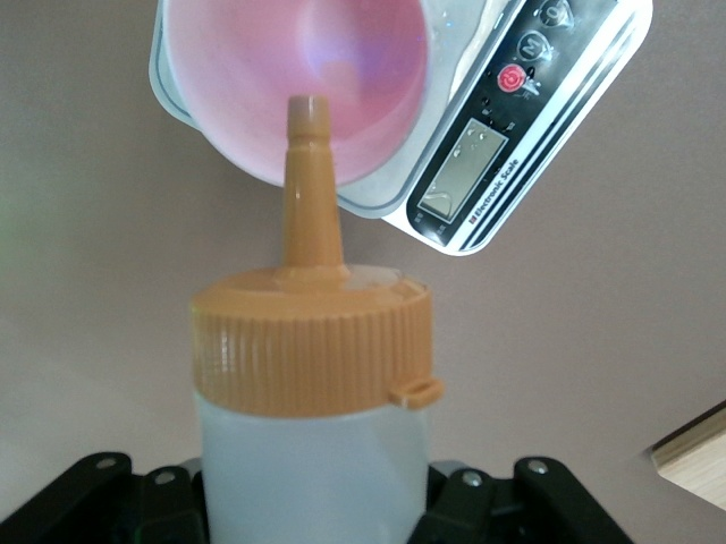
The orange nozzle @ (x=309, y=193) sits 8.9 cm from the camera.
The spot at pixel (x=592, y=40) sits 18.5 cm from the camera.
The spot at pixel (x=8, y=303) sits 41.4 cm from the camera.
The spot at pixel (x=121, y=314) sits 38.3 cm from the camera.
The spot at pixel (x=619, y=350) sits 28.5 cm from the camera.
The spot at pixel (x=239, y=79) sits 15.3 cm from the camera.
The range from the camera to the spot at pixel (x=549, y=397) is 32.0 cm.
